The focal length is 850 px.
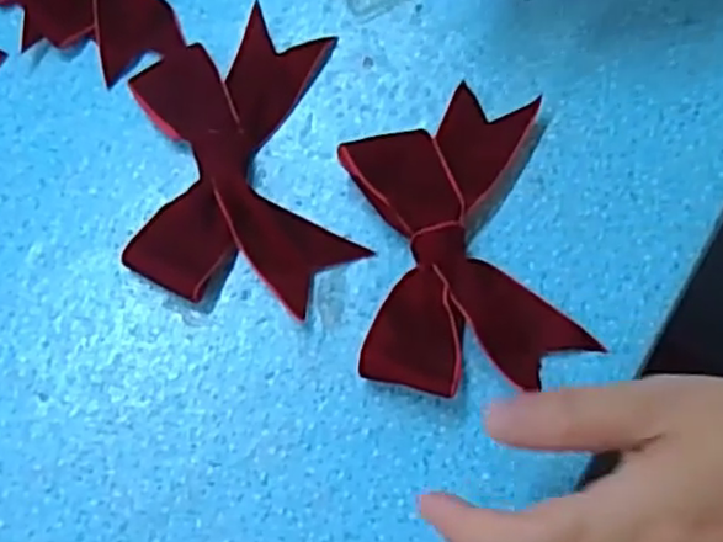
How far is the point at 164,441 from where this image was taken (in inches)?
13.32

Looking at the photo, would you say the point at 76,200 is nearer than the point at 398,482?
No

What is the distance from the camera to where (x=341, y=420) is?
0.338 m

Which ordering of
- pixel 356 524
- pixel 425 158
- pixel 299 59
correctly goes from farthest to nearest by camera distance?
pixel 299 59 > pixel 425 158 > pixel 356 524

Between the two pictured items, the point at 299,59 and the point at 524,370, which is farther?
the point at 299,59

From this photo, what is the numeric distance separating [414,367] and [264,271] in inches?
3.01

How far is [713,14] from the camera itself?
1.277ft

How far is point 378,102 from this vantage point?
0.387 meters

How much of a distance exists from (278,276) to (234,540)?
0.104 m

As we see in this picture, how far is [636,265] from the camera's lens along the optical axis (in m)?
0.351

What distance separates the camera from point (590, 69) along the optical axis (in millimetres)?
385

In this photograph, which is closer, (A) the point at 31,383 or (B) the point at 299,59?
(A) the point at 31,383

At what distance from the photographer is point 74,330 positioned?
14.07 inches

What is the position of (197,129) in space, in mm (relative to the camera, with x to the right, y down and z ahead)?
(-72, -62, 374)

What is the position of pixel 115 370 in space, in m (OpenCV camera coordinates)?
(-0.100, 0.040, 0.350)

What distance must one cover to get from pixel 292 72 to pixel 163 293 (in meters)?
0.120

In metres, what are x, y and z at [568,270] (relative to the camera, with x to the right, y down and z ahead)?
(0.086, 0.000, 0.352)

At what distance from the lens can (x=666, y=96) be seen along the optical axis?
377 millimetres

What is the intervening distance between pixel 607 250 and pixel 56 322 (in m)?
0.233

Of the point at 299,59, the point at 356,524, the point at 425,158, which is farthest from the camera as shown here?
the point at 299,59

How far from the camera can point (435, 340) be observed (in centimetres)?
33.3

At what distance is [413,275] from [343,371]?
0.158 feet

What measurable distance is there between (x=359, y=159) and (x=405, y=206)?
0.030 meters
